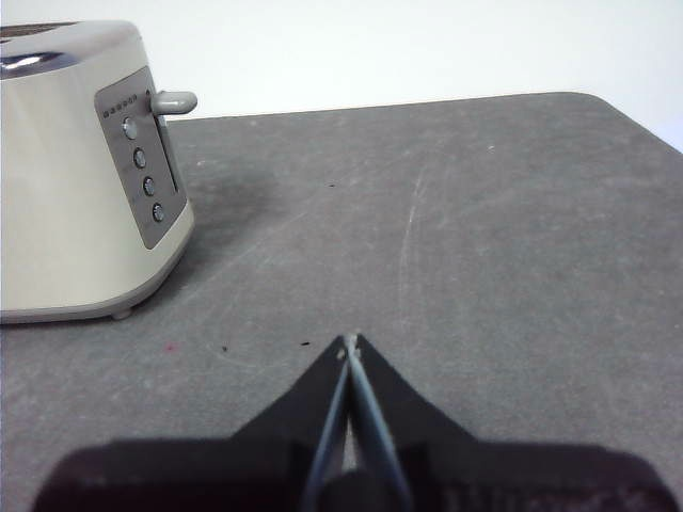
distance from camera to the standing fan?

This image doesn't seem to have a standing fan in it.

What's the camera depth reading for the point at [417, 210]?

~0.451 m

